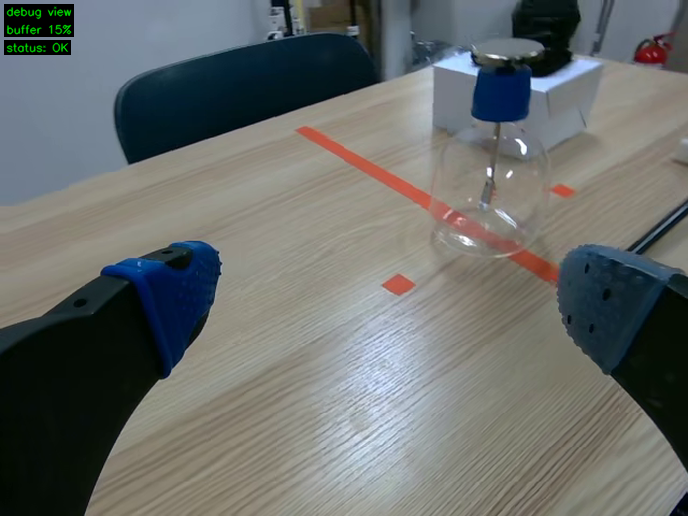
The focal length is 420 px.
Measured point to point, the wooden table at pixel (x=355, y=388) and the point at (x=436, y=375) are 5.3 centimetres apart.
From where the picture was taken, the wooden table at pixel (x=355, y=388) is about 26.7 centimetres away.
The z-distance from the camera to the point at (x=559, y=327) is 29.4 centimetres.
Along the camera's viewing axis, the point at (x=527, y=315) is 30.4 centimetres out.
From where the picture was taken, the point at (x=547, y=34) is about 214.7 centimetres away.
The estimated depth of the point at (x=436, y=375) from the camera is 27.1 centimetres.
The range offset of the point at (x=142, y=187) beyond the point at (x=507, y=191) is 17.5 centimetres.
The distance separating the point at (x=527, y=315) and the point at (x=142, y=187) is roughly 42.7 centimetres.
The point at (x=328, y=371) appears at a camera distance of 27.8 centimetres.
